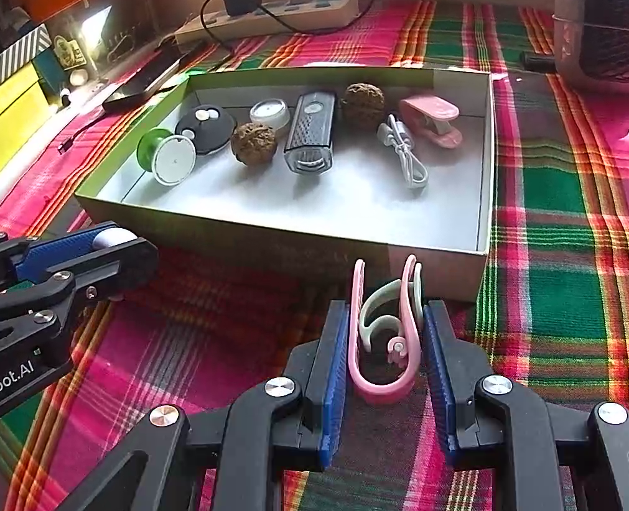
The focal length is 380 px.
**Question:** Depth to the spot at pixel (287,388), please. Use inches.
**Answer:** about 3.3 in

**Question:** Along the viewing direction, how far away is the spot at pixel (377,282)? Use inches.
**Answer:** about 6.4 in

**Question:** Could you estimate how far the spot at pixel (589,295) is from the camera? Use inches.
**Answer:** about 5.5 in

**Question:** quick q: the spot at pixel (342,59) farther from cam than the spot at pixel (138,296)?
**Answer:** yes

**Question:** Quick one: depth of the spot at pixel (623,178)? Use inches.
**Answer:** about 6.8 in

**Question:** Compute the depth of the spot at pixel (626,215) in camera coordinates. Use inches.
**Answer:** about 6.2 in

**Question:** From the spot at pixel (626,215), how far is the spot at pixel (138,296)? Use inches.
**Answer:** about 10.9 in

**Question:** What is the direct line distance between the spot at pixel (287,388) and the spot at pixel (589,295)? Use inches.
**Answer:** about 5.6 in

